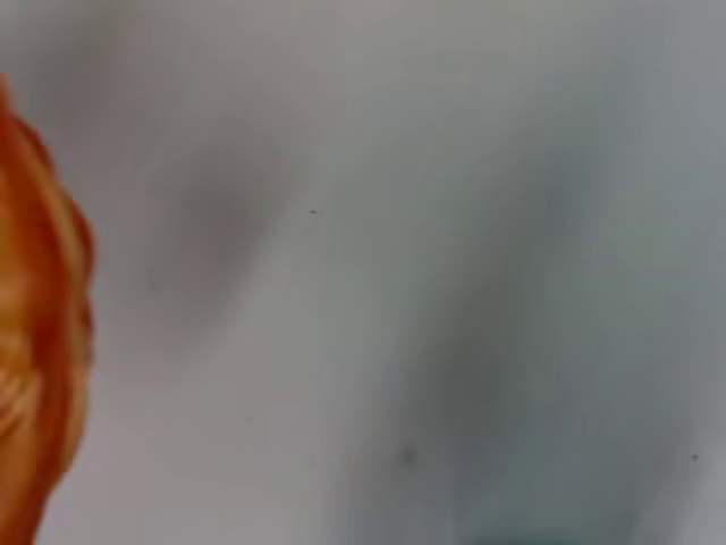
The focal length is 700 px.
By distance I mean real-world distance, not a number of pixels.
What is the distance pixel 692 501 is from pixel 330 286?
0.442ft

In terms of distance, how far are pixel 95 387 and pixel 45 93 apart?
0.112m

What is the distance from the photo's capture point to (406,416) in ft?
0.784

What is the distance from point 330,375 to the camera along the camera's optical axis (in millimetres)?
244

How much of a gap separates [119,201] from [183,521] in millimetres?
116

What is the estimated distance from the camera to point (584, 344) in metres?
0.233

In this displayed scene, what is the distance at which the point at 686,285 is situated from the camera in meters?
0.230

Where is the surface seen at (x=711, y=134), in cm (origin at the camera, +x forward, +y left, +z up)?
(23.3, -12.0, 4.3)

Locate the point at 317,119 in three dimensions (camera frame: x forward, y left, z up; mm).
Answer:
(252, 10, 52)

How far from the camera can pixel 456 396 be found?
0.237m

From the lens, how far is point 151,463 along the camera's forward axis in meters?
0.250

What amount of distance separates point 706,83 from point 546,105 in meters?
0.051

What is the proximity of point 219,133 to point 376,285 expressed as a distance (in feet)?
0.262

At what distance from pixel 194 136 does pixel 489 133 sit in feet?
0.346

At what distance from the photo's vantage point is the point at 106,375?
0.255 metres

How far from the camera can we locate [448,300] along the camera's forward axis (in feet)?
0.788

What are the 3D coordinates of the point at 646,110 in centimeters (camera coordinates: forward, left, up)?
(23.6, -10.0, 5.2)

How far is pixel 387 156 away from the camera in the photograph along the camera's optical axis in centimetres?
24.7
